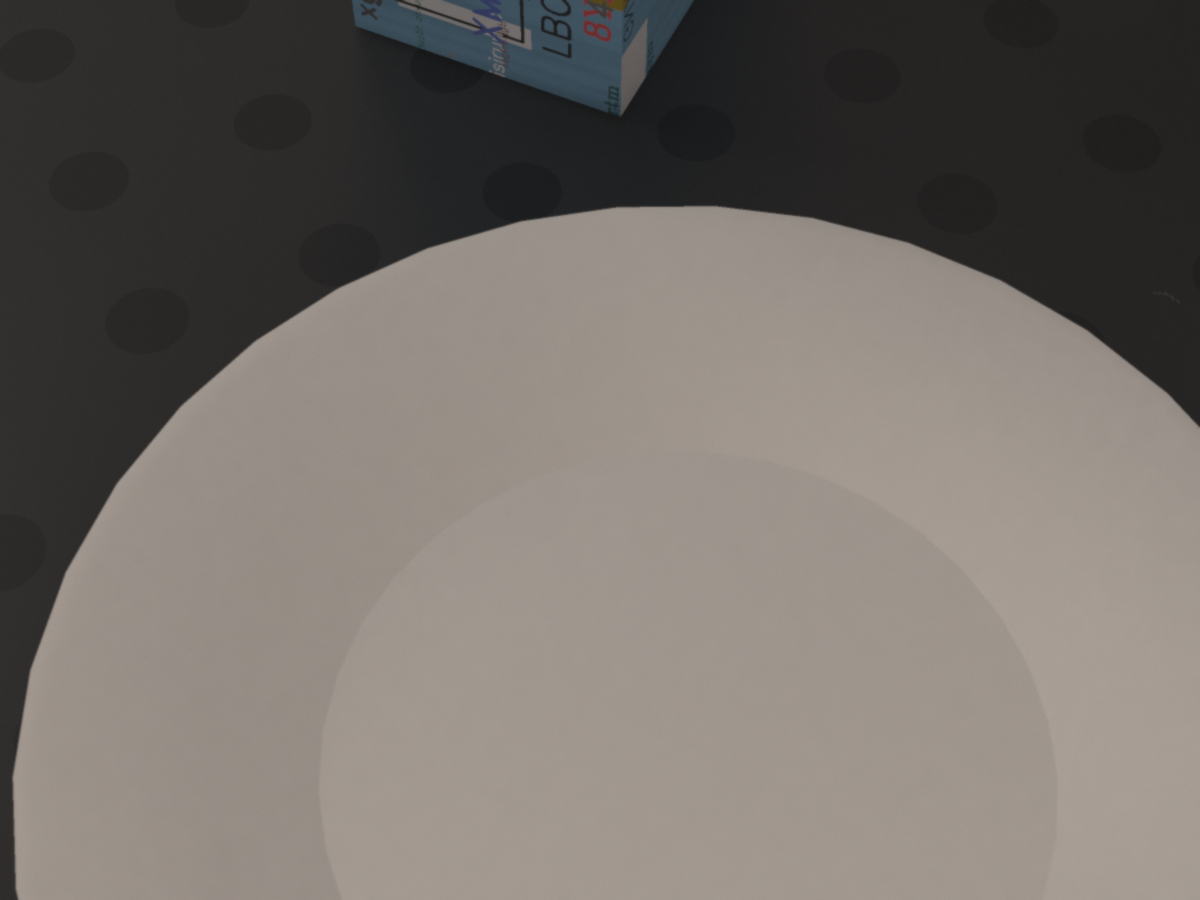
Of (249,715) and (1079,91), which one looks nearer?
(249,715)

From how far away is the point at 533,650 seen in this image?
341 mm

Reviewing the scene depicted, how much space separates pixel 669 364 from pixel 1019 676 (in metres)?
0.09

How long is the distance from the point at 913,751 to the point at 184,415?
0.14 m

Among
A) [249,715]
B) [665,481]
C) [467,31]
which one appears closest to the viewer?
[249,715]

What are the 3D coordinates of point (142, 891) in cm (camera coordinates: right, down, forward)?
(-7.2, 7.0, 30.4)

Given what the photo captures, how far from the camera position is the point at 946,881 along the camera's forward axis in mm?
317

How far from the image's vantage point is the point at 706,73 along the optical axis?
1.398ft

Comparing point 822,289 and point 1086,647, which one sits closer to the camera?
point 1086,647

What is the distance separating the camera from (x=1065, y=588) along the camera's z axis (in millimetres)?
343

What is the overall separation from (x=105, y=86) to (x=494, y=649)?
16.8 cm

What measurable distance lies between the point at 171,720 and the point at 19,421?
0.08 meters

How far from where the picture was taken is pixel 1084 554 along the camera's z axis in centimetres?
34.5

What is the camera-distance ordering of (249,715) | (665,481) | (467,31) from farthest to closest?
1. (467,31)
2. (665,481)
3. (249,715)

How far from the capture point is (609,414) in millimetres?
366

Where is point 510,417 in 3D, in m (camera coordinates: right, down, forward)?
(-0.017, -0.006, 0.364)

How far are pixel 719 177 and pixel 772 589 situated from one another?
10.3 centimetres

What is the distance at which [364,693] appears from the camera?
336 mm

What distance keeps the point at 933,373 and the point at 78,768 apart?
0.558 feet

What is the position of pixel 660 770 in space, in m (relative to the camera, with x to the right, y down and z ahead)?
(0.010, 0.055, 0.328)

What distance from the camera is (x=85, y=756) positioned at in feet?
1.03

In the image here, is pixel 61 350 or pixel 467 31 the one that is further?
pixel 467 31

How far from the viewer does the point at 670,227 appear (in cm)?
37.5
